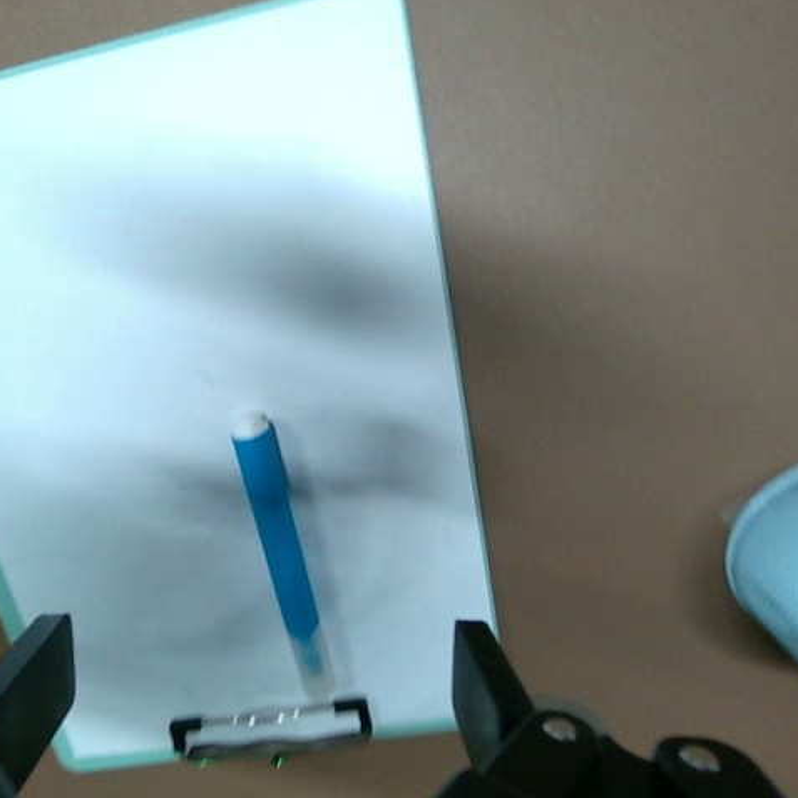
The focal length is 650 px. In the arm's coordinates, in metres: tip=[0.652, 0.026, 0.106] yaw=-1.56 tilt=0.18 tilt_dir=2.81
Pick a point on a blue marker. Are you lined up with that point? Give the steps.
Blue marker: pixel (258, 450)
Going straight down, the gripper lands at: (298, 472)
Offset right in the picture ≈ -0.014 m
Offset up in the picture ≈ 0.013 m
Picture right, in the arm's axes = (cos(yaw), sin(yaw)) = (cos(-1.56), sin(-1.56)) = (0.011, -1.000)
Picture up, in the arm's axes = (-sin(yaw), cos(yaw)) = (1.000, 0.011)
Move = offset right · picture right + offset up · picture up = -0.014 · (0.011, -1.000) + 0.013 · (1.000, 0.011) = (0.013, 0.014) m
Target = tip + move = (0.652, 0.026) + (0.013, 0.014) = (0.665, 0.040) m
Distance to move = √(0.013² + 0.014²) = 0.019 m
Lined up (within 0.02 m)? 0.019 < 0.02, so yes
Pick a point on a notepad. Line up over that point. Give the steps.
Notepad: pixel (127, 245)
Going straight down, the gripper lands at: (298, 472)
Offset right in the picture ≈ -0.062 m
Offset up in the picture ≈ 0.091 m
Picture right, in the arm's axes = (cos(yaw), sin(yaw)) = (cos(-1.56), sin(-1.56)) = (0.011, -1.000)
Picture up, in the arm's axes = (-sin(yaw), cos(yaw)) = (1.000, 0.011)
Move = offset right · picture right + offset up · picture up = -0.062 · (0.011, -1.000) + 0.091 · (1.000, 0.011) = (0.090, 0.063) m
Target = tip + move = (0.652, 0.026) + (0.090, 0.063) = (0.742, 0.089) m
Distance to move = √(0.090² + 0.063²) = 0.110 m
Lined up already (within 0.02 m)? 0.110 ≥ 0.02, so no
